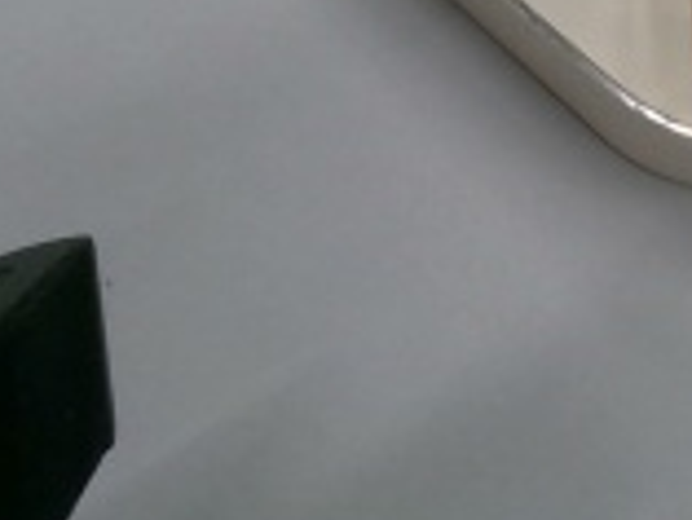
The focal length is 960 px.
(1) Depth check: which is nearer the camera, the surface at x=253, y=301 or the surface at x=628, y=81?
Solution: the surface at x=253, y=301
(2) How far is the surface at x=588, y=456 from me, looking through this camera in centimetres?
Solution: approx. 12.6 cm
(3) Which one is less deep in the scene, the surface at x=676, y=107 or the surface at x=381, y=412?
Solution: the surface at x=381, y=412
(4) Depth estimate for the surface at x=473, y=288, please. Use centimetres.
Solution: approx. 13.9 cm
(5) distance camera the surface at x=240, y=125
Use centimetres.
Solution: approx. 15.2 cm
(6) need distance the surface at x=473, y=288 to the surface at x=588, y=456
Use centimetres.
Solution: approx. 2.9 cm
